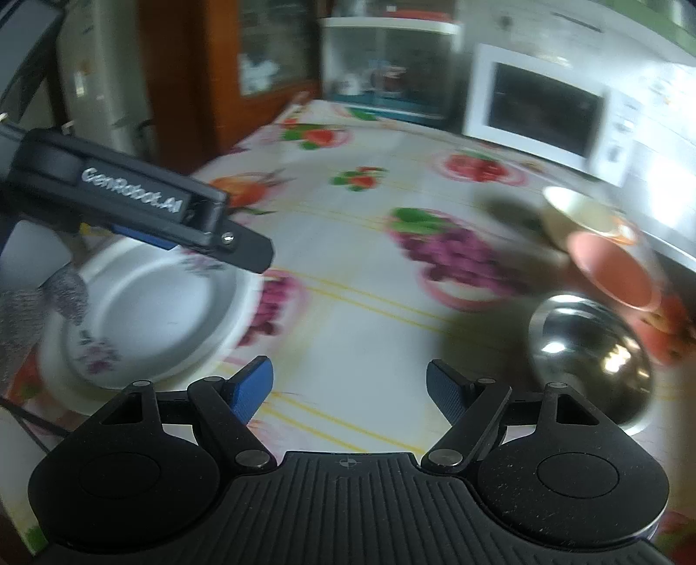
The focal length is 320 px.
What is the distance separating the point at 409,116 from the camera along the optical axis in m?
0.768

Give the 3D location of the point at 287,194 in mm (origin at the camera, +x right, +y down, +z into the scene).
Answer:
(-85, -128, 430)

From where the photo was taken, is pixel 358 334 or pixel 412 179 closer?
pixel 358 334

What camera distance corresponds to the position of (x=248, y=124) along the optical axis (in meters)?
0.647

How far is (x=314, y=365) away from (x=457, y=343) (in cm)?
11.5

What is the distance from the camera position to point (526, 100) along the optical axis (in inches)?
22.12

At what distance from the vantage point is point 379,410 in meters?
0.210

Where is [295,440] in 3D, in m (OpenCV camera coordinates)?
(-0.035, 0.098, 0.193)

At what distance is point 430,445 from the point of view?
0.627 feet

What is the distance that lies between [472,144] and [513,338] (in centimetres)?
57.2

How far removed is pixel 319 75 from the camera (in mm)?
830

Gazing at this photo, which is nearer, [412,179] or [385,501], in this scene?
[385,501]

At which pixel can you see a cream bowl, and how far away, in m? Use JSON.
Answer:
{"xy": [578, 213], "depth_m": 0.369}

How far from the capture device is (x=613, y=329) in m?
0.210

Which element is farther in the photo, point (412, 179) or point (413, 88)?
point (413, 88)

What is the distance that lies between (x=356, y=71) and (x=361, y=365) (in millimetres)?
882

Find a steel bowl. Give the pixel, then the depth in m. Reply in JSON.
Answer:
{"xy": [591, 352], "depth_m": 0.218}

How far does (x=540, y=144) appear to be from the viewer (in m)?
0.612

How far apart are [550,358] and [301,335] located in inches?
8.19

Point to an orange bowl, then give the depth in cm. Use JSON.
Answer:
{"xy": [617, 274], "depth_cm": 27.2}
